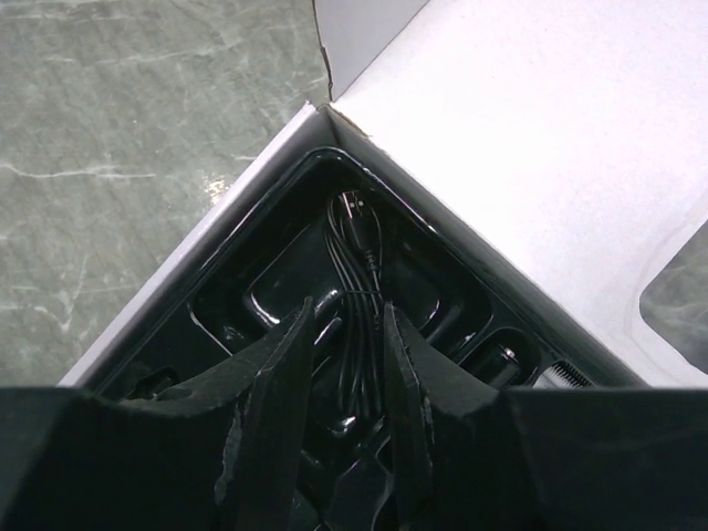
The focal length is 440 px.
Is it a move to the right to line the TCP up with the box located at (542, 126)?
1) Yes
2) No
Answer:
1
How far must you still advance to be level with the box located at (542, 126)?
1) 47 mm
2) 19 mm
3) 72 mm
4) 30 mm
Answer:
3
